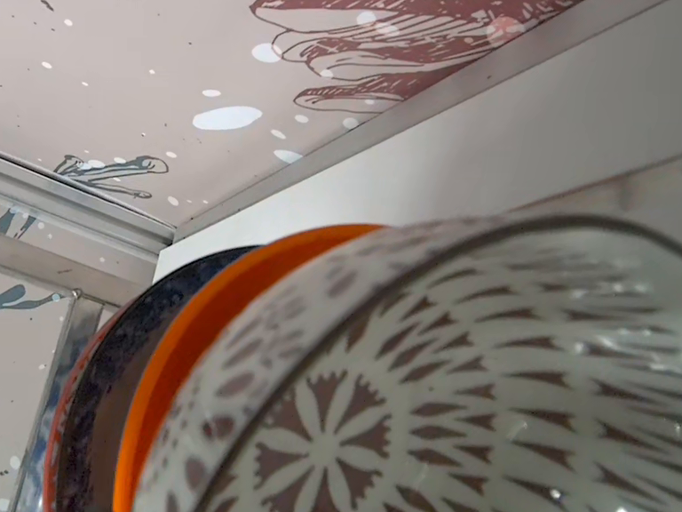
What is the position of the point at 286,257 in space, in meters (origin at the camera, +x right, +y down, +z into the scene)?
(-0.013, 0.000, 0.142)

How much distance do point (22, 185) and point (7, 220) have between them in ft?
0.140

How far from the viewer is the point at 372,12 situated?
33.7cm

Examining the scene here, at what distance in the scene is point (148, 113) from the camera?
46.4 centimetres

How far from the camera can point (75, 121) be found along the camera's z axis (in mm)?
493

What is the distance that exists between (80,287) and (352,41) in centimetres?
21.8

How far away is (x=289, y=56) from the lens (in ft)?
1.248

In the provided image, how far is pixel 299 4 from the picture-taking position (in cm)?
33.7

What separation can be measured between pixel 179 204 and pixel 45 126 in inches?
6.49

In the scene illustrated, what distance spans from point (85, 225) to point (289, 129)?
316mm

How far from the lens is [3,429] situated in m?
0.575

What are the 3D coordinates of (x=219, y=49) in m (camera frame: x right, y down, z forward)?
(-0.078, -0.127, 0.382)

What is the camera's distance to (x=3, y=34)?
38.6 centimetres

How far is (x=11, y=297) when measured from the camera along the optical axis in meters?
0.595

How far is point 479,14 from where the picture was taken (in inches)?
12.99

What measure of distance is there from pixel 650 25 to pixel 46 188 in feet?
1.819

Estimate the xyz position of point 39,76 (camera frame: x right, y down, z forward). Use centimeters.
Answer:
(-24.0, -13.7, 43.4)

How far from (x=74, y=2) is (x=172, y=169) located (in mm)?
213
